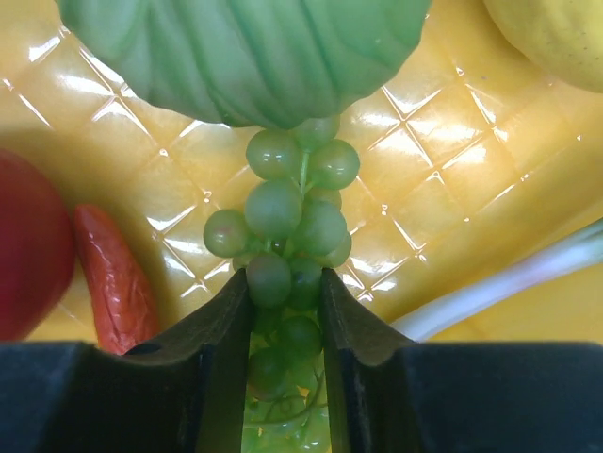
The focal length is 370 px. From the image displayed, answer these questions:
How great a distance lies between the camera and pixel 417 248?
0.533ft

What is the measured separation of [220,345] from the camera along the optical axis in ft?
0.251

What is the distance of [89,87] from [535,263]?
18.3 centimetres

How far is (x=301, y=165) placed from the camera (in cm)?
12.5

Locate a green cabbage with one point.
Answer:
(245, 52)

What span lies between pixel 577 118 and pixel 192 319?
0.166 metres

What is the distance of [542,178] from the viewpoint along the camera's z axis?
15.6cm

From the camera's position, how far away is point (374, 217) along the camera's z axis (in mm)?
158

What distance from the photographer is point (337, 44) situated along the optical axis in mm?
73

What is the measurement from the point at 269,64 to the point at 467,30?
0.342ft

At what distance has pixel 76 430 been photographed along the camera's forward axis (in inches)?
1.20

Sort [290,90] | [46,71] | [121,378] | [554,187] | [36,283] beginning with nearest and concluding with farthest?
[121,378], [290,90], [36,283], [46,71], [554,187]

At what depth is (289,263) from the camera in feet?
0.406

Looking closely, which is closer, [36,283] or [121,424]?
[121,424]

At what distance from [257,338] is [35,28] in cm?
13.5

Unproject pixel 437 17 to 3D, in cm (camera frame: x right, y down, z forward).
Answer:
(5.0, -7.9, 13.7)

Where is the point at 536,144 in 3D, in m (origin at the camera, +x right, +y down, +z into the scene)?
(0.097, -0.035, 0.152)

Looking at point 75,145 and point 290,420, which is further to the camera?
point 75,145
